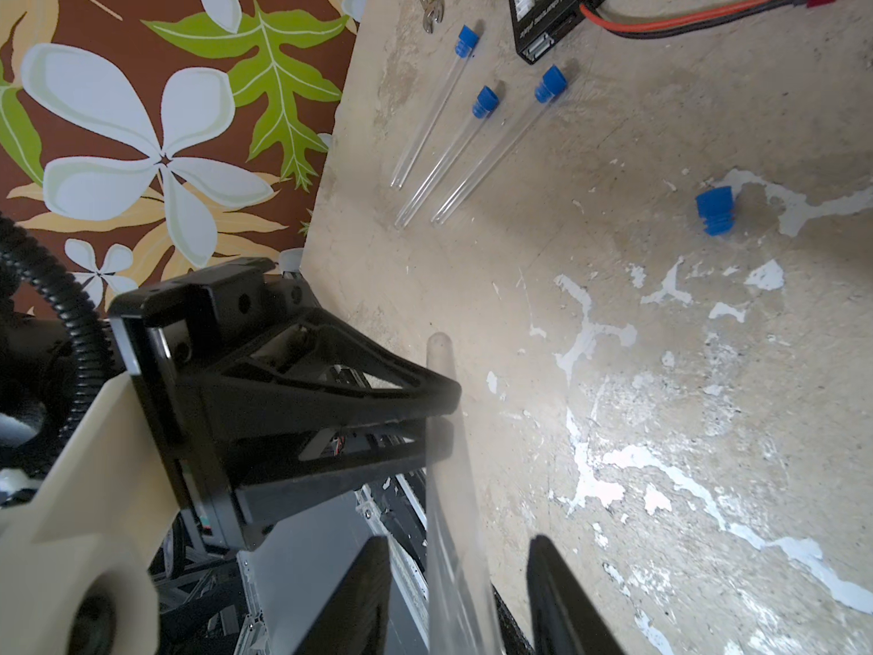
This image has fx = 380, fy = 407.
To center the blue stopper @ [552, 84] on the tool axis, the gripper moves 6.7 cm right and 11.8 cm up.
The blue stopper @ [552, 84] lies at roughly 27.3 cm from the camera.
